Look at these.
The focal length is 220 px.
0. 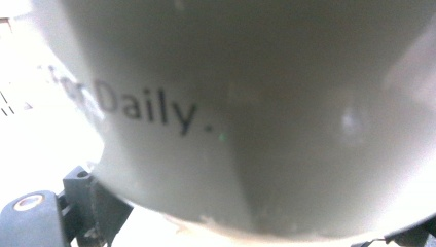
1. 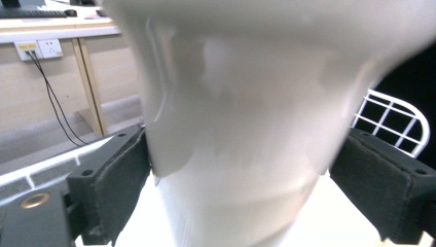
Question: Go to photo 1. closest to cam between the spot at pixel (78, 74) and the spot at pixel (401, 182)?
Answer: the spot at pixel (401, 182)

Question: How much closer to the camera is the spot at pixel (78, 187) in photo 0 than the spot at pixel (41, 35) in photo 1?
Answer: 40.0 in

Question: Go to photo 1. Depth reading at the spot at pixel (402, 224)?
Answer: 2.6 in

